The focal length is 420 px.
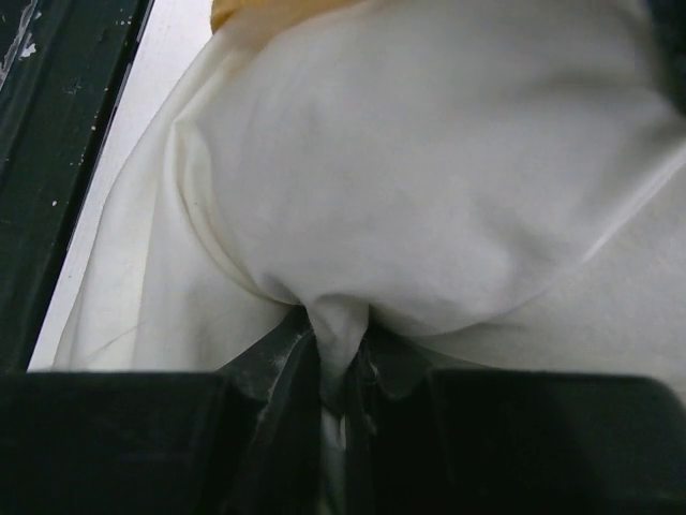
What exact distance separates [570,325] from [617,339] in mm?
13

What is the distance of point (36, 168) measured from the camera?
26.9cm

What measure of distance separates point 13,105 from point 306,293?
0.934 ft

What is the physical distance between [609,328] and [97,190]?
288mm

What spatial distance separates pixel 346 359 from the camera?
3.93 inches

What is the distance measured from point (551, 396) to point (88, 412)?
0.119 feet

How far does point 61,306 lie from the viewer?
0.830 ft

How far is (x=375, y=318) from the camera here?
0.111 metres

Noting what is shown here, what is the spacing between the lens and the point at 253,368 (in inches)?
3.31

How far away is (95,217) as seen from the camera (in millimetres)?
267

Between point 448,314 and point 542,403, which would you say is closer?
point 542,403

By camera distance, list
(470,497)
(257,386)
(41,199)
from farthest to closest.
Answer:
(41,199) → (257,386) → (470,497)

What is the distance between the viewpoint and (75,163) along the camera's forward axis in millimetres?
274

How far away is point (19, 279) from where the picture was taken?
0.257 m

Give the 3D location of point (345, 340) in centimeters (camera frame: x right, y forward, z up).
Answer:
(0.0, 10.1, -2.0)

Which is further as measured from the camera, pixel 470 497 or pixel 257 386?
pixel 257 386

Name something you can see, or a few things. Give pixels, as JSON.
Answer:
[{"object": "pillow", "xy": [429, 161]}]

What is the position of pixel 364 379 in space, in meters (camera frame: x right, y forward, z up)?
(0.004, 0.082, -0.024)
